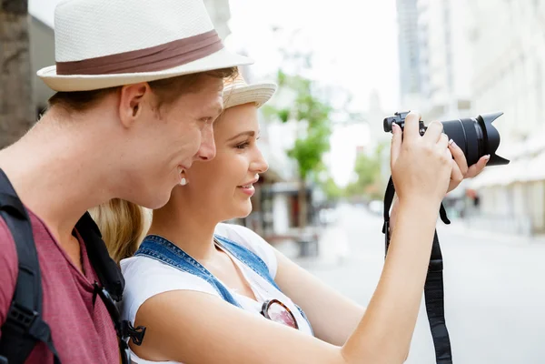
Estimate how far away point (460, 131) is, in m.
1.606
